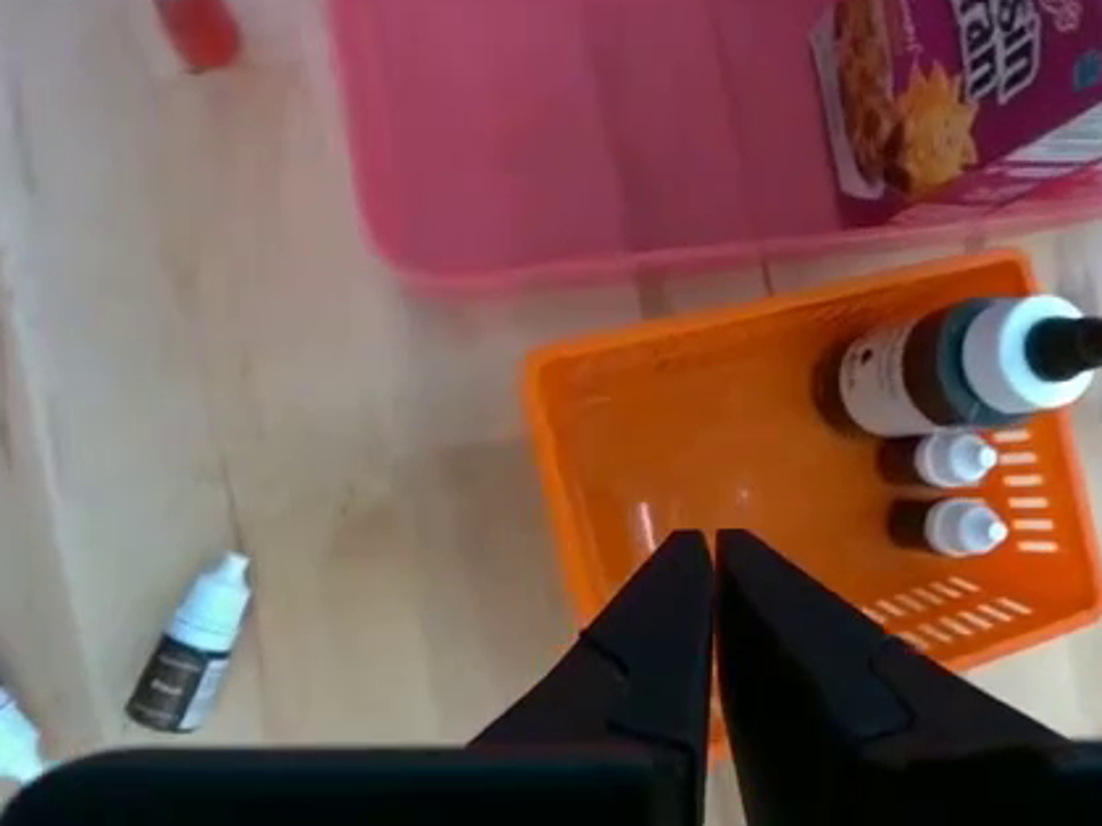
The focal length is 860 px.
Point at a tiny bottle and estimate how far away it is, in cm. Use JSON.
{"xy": [169, 706], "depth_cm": 22.4}
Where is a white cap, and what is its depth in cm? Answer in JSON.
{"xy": [963, 527], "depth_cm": 25.8}
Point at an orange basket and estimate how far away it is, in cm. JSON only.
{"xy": [685, 435], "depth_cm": 27.8}
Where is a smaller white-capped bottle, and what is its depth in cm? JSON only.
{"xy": [948, 461], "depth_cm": 25.7}
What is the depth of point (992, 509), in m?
0.273
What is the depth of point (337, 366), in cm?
25.6
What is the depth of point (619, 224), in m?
0.278
